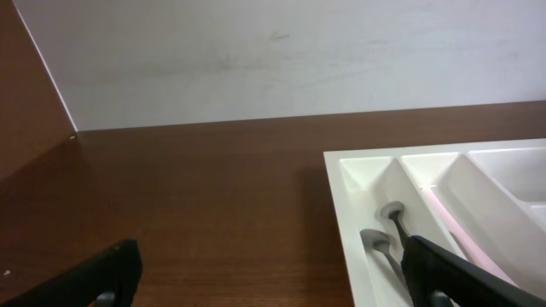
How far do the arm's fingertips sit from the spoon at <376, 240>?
22.9 cm

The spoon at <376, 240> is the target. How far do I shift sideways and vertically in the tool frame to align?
right: 10.8 cm; down: 13.6 cm

